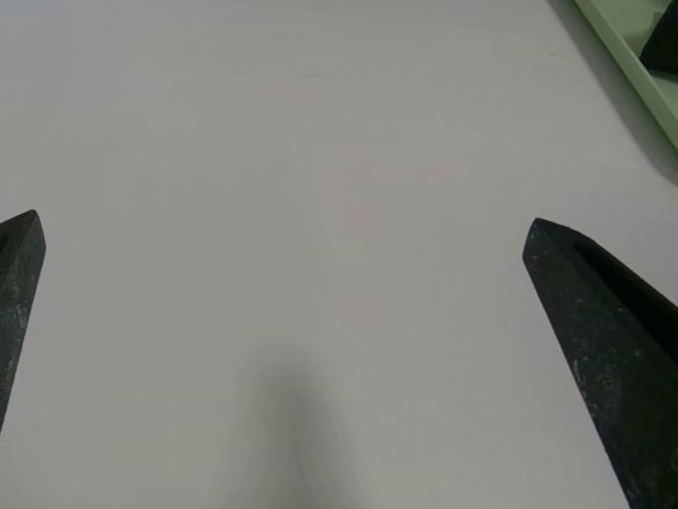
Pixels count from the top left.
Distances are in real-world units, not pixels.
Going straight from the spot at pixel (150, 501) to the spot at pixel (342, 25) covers 10.2 inches.
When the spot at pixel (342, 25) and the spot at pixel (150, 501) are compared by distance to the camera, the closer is the spot at pixel (150, 501).
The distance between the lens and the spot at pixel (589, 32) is 14.1 inches.
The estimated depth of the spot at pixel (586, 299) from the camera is 4.3 inches.
